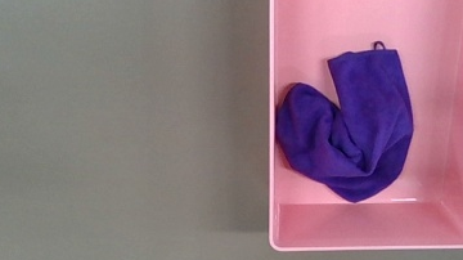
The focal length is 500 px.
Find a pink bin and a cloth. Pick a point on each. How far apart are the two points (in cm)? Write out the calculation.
Pink bin: at (440, 7), depth ≈ 57.5 cm
Cloth: at (351, 148), depth ≈ 58.3 cm
Gap across the image ≈ 19.3 cm
Depth gap = 58.3 − 57.5 = 0.8 cm
Straight-line distance = √(gap across the image² + depth gap²) = √(19.3² + 0.8²) = 19.3 cm
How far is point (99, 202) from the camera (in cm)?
65.1
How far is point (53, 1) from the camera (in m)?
0.565
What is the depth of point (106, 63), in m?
0.589
